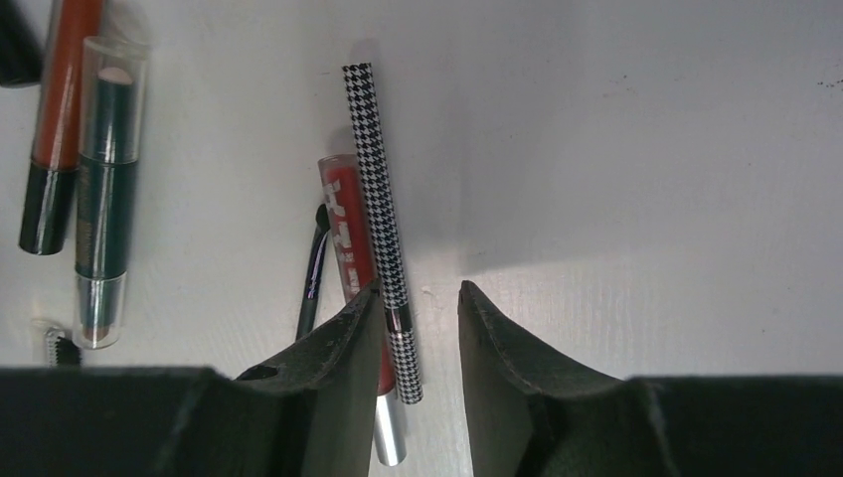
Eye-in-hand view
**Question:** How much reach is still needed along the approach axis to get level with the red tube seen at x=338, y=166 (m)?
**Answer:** approx. 0.024 meters

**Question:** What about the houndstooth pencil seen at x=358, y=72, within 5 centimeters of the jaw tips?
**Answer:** no

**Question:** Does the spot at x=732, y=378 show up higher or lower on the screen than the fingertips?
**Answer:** lower

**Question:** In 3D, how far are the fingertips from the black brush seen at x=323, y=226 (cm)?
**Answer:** approx. 4.1 centimeters

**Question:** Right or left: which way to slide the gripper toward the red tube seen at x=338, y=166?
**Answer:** left

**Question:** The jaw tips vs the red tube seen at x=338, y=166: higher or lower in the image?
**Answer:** lower

